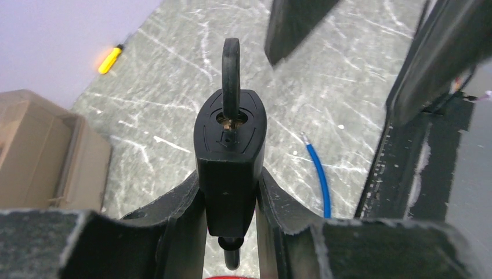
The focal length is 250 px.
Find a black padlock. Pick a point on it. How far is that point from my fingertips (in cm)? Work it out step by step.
Where the fingertips would meet: pixel (235, 170), depth ≈ 14.9 cm
Black padlock: pixel (228, 139), depth ≈ 9.1 cm
Ahead = object depth - fingertip depth = 9.1 - 14.9 = -5.8 cm
Right of the fingertips ≈ 0.0 cm
Down from the fingertips ≈ -1.8 cm
Total distance = √(ahead² + right² + down²) = √((-5.8)² + 0.0² + (-1.8)²) = 6.1 cm
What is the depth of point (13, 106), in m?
0.382
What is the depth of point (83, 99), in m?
0.644
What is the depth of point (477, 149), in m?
0.432
